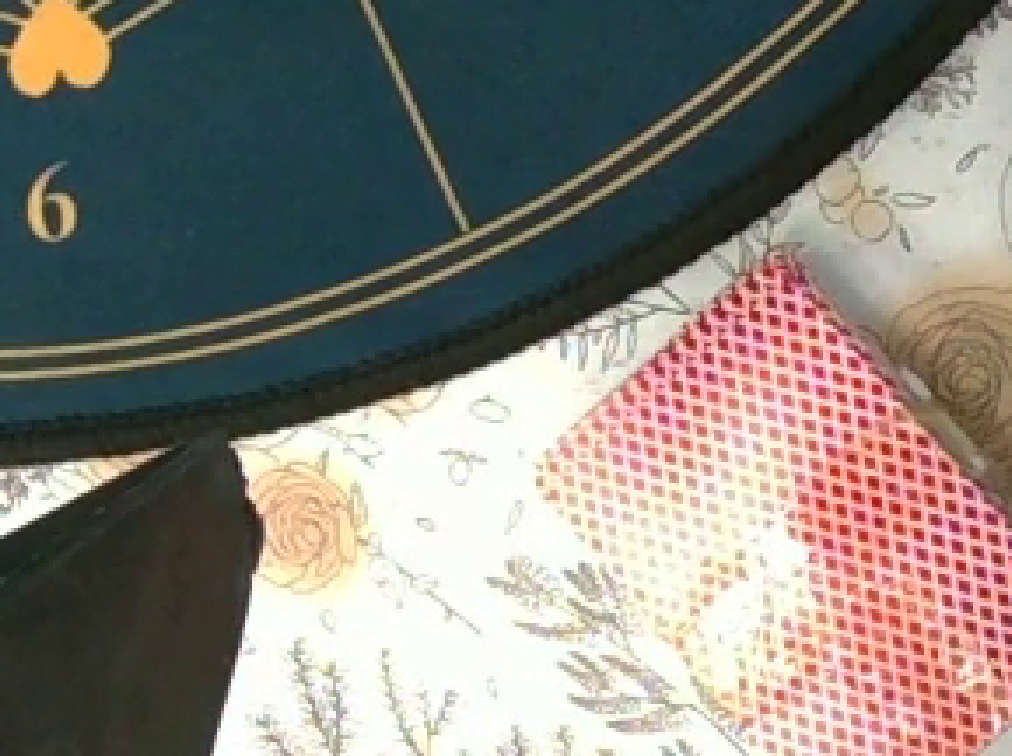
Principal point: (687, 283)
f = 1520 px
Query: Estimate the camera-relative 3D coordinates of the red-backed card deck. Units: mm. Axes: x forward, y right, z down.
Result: (279, 27, 53)
